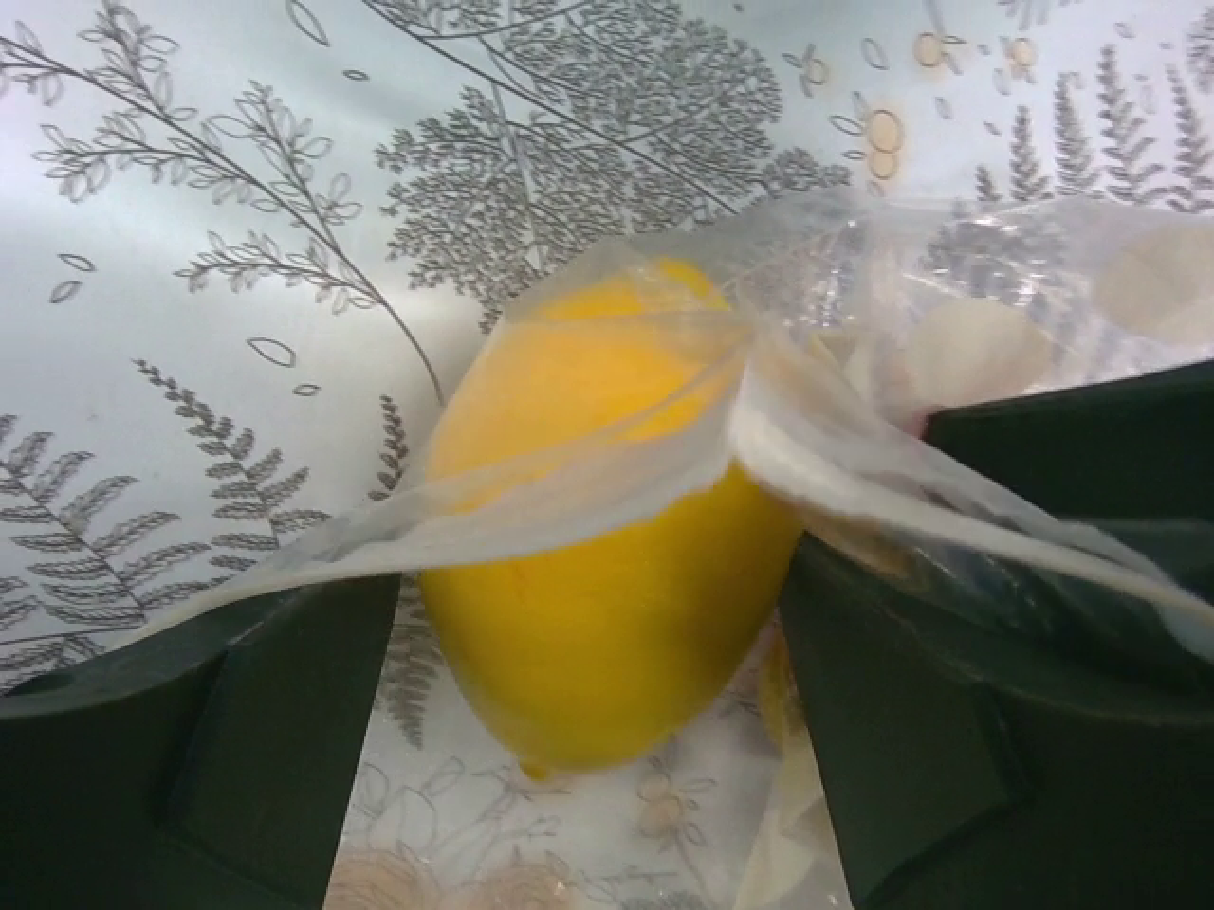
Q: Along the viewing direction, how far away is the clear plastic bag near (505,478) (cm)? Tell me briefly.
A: That's 12.1 cm.
